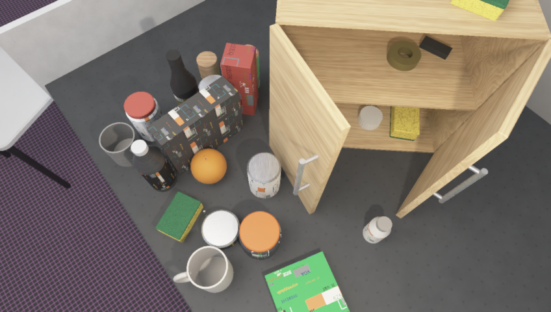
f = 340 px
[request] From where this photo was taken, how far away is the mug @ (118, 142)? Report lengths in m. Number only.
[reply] 0.873
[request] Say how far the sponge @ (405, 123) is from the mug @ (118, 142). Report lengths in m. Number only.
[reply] 0.729
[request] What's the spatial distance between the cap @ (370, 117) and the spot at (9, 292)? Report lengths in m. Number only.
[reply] 1.658
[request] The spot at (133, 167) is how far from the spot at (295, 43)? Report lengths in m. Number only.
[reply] 0.494
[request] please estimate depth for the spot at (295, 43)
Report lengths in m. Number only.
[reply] 0.765
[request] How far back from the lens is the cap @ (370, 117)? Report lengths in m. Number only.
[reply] 0.885
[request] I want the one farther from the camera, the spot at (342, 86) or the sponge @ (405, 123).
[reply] sponge @ (405, 123)
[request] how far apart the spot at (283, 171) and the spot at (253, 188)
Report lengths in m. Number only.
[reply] 0.106
